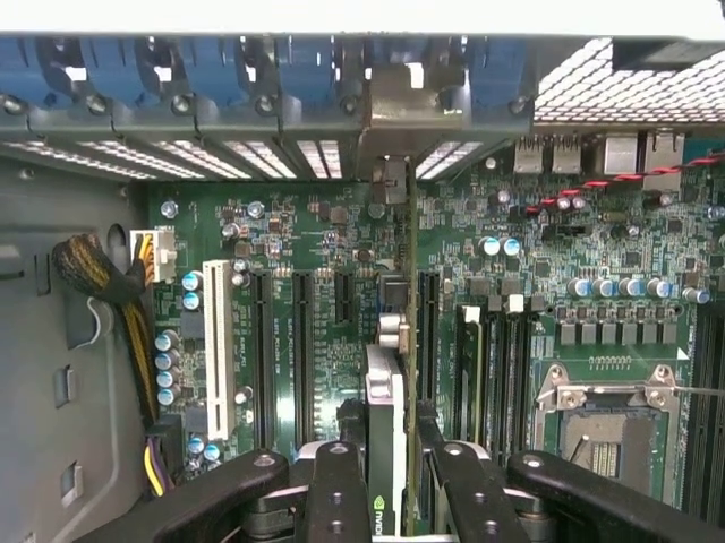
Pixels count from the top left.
1. Distance between the spot at column 110, row 506 and the spot at column 103, row 218 please
[A] 6.8 cm
[B] 23.6 cm
[C] 44.1 cm
[D] 12.6 cm
[D]
2. distance from camera to the spot at column 178, row 386?
[A] 22.2 cm
[B] 52.5 cm
[C] 34.1 cm
[A]
3. Work out how far the spot at column 178, row 386 is from the spot at column 221, row 141.
[A] 30.9 cm
[B] 14.5 cm
[B]
4. Roughly how far is the spot at column 344, row 27 from the spot at column 161, row 141 in the actual scene?
[A] 7.9 cm
[B] 5.0 cm
[A]
5. Is the spot at column 110, row 506 nearer than 30 cm to the camera or not?
[A] No
[B] Yes
[B]
6. Give me the depth of the spot at column 323, row 33.
[A] 12.1 cm
[B] 6.7 cm
[C] 21.6 cm
[D] 38.8 cm
[B]
